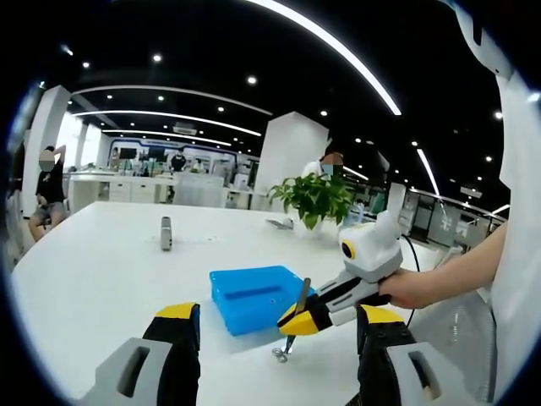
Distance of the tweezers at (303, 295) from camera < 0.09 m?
no
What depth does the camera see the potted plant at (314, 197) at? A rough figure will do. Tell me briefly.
Somewhere near 0.7 m.
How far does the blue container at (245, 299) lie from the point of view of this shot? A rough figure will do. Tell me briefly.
I'd say 0.3 m.
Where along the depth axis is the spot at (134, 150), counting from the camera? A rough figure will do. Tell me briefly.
I'd say 3.4 m.
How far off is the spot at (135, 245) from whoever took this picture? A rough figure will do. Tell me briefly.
About 0.4 m from the camera.
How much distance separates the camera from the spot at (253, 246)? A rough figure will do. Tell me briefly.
Roughly 0.6 m.
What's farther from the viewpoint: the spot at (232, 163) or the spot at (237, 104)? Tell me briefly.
The spot at (232, 163) is more distant.
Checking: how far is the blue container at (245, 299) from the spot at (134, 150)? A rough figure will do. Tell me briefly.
Straight line: 5.4 m.
